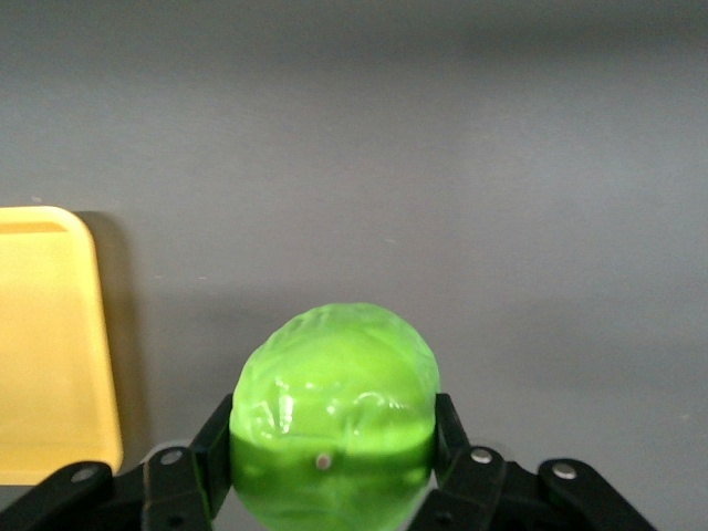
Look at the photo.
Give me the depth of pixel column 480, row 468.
4.2 in.

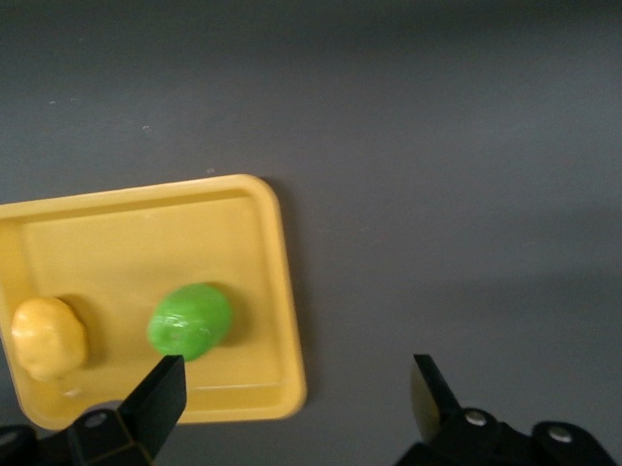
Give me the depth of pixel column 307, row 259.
16.1 in.

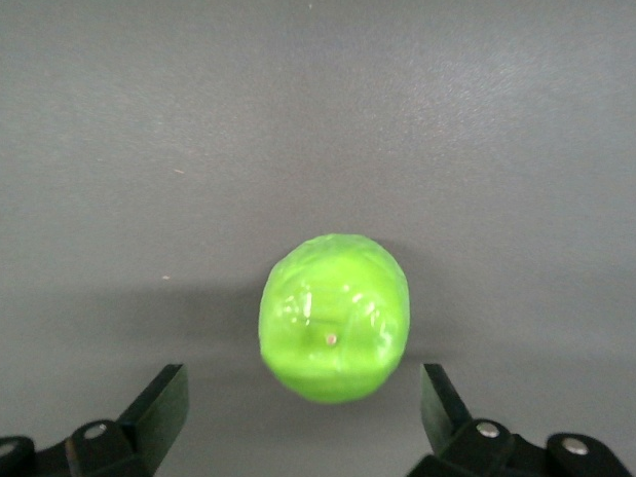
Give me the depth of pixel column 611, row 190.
8.3 in.

